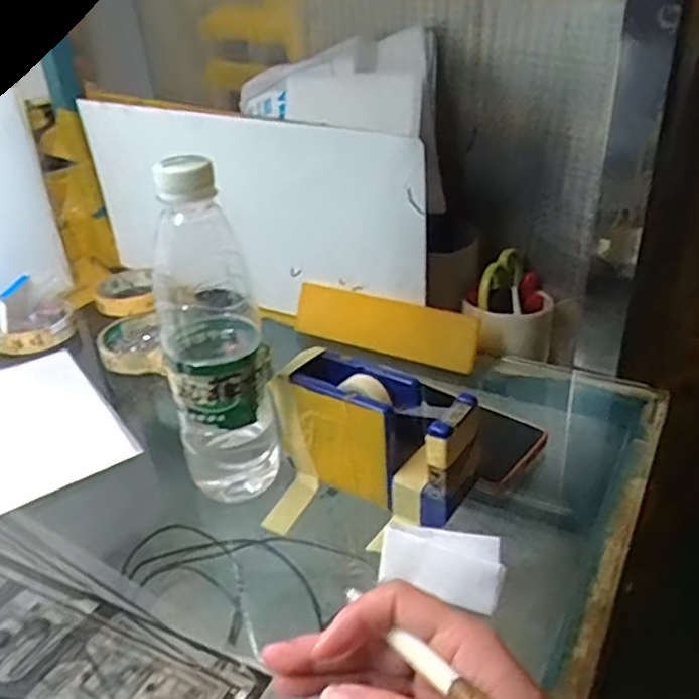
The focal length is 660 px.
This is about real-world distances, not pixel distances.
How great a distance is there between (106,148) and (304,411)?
470mm

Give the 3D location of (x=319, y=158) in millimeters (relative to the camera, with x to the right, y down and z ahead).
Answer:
(-27, -173, 595)

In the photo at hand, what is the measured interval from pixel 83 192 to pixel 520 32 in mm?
520

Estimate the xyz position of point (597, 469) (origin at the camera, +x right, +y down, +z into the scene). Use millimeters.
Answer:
(232, 113, 615)

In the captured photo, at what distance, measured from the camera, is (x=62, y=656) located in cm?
35.7

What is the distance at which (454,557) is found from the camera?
14.16 inches

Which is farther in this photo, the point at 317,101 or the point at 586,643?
the point at 317,101

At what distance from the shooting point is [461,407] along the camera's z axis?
40.2 cm

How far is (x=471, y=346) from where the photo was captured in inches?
23.18

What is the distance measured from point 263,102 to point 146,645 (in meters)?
0.55

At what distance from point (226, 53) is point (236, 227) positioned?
0.26 m

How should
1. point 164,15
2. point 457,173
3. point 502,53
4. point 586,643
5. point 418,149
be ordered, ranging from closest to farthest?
point 586,643 → point 418,149 → point 502,53 → point 457,173 → point 164,15

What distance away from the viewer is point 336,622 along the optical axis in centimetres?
28.3

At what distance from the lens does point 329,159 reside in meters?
0.59

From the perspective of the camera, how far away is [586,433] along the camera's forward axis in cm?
59.1

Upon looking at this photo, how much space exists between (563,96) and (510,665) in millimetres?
479

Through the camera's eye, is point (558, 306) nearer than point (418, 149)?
No

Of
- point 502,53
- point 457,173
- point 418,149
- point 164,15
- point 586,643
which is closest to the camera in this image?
point 586,643

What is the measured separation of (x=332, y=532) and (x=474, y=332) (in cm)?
25.3

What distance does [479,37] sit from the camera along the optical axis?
0.61 metres

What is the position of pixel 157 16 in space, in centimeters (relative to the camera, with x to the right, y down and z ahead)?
(-25.0, -43.3, 85.6)

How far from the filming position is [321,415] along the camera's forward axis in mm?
431
